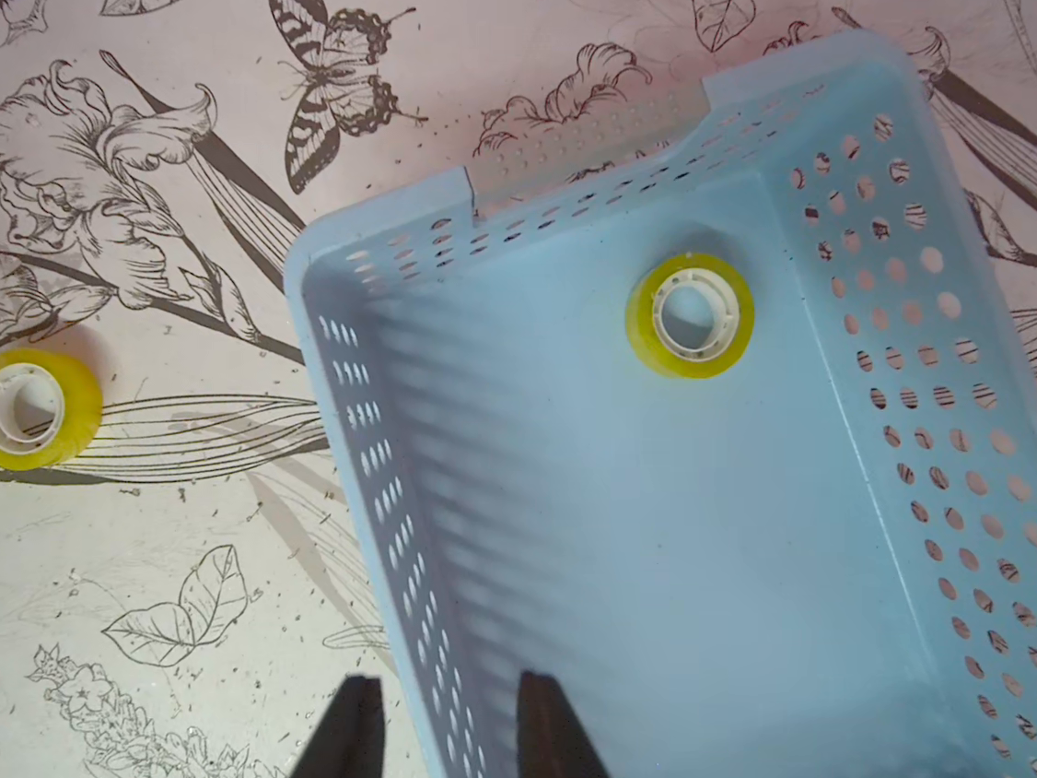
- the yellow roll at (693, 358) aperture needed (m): 0.052
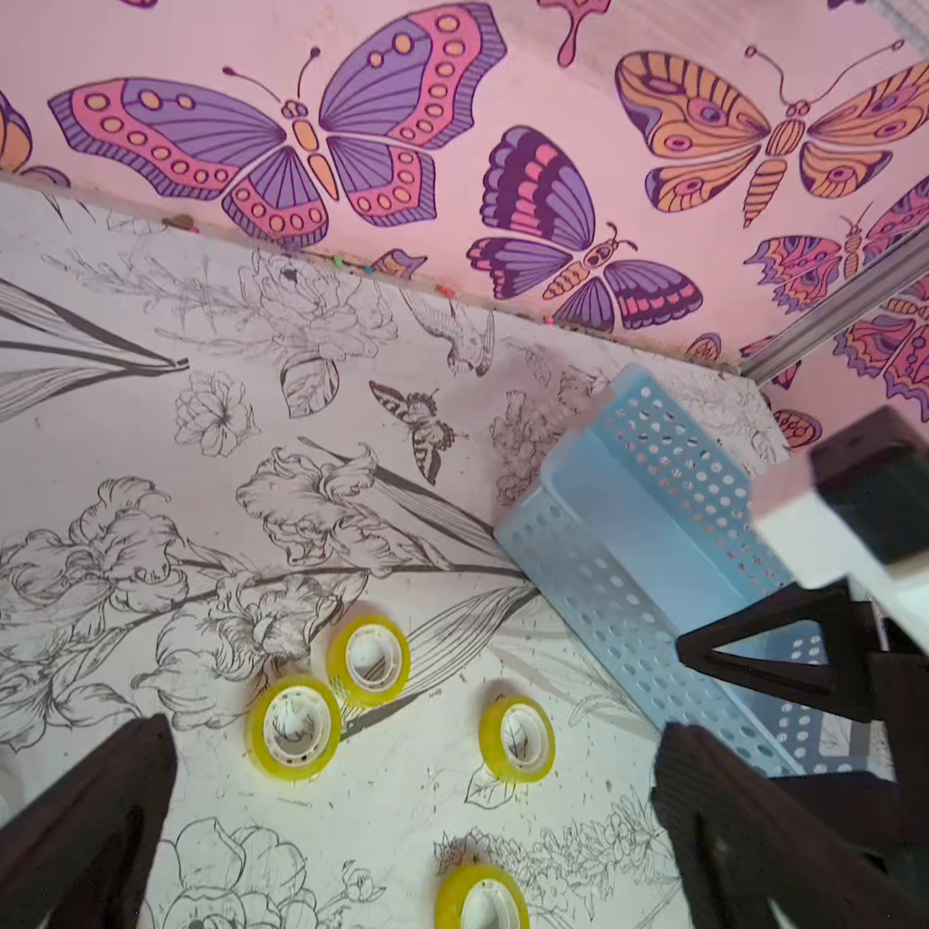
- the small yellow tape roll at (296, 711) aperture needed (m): 0.048
